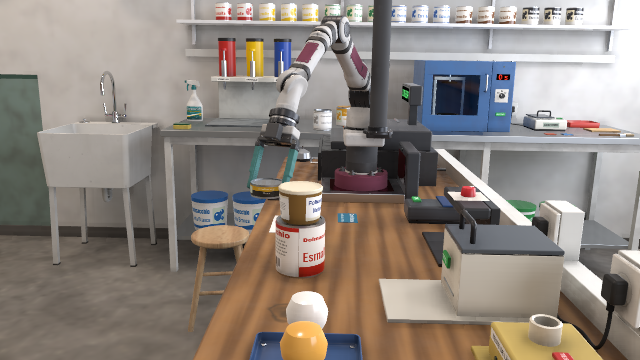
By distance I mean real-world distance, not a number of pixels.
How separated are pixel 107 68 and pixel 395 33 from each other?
2.00m

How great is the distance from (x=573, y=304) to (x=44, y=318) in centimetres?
264.5

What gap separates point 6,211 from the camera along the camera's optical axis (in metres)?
4.01

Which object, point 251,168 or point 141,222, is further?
point 141,222

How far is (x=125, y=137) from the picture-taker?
326.6cm

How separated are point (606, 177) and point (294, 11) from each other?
247.2 cm

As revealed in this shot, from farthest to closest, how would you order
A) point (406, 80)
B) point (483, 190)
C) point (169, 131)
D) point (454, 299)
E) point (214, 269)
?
point (406, 80), point (214, 269), point (169, 131), point (483, 190), point (454, 299)

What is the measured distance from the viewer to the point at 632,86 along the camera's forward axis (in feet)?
12.18

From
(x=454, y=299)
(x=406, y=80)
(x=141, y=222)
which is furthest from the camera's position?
(x=141, y=222)

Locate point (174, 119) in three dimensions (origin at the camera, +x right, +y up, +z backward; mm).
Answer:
(-1027, 427, -3830)

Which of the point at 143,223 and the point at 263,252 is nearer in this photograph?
the point at 263,252

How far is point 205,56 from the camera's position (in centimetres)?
369.9

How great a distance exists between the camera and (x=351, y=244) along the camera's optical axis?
129.6 centimetres

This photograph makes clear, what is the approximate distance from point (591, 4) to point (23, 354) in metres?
3.87

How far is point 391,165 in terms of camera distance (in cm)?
187.7

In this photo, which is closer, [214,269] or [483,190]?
[483,190]

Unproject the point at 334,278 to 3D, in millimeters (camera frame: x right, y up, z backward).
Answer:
(29, -199, -1096)

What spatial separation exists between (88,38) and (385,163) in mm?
2741

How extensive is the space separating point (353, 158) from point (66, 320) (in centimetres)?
193.1

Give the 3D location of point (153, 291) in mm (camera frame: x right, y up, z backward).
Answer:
(-959, -642, -3127)

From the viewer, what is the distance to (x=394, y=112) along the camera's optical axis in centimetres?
378.6

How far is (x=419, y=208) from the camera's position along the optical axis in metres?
1.45

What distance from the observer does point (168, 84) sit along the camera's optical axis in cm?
377.6
